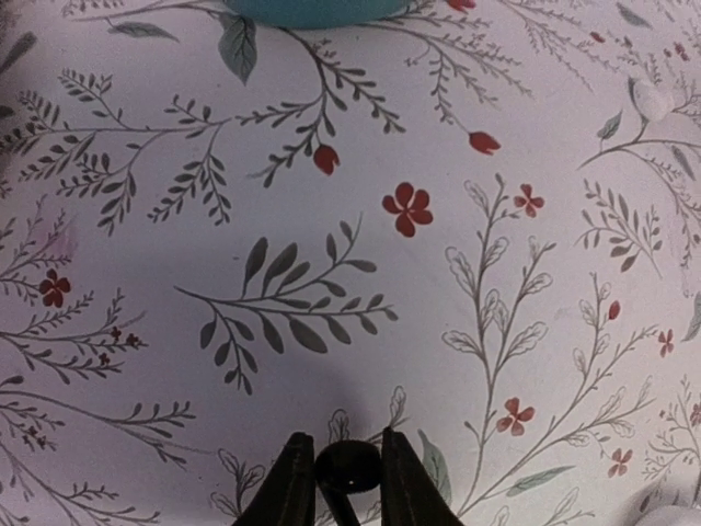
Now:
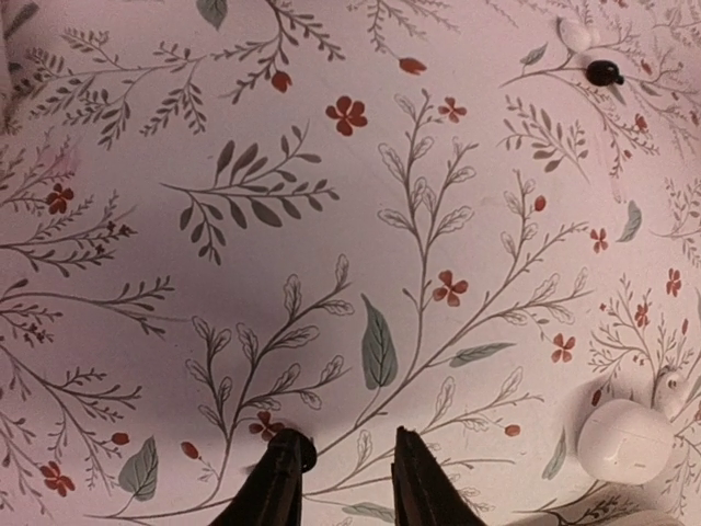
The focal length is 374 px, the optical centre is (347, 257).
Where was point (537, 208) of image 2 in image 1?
[611, 316]
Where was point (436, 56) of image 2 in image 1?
[510, 130]
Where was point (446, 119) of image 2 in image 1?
[522, 214]
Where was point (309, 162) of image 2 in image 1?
[361, 271]
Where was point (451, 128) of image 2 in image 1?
[528, 225]
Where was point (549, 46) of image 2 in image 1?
[624, 114]
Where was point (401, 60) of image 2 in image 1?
[471, 135]
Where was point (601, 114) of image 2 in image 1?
[674, 194]
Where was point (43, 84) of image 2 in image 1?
[36, 138]
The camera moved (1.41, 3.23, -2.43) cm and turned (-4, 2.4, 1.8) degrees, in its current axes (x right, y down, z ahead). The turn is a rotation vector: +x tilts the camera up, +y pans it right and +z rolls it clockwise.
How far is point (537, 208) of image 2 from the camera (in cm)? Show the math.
In image 1: (611, 316)
Lens distortion: too large to triangulate
Depth by eye ≈ 14.7 cm
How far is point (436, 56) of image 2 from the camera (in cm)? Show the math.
In image 1: (510, 130)
Lens distortion: too large to triangulate
Depth by eye ≈ 14.9 cm
